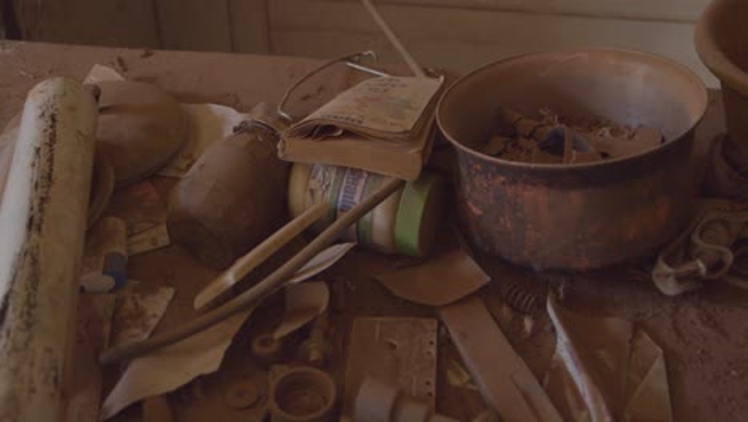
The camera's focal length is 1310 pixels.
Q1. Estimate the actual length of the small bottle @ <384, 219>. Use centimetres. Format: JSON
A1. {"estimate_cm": 13.4}

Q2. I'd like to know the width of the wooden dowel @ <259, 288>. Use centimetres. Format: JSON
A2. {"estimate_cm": 1.1}

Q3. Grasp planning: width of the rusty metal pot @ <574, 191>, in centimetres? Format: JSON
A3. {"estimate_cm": 20.2}

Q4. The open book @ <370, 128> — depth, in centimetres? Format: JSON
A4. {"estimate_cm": 113.7}

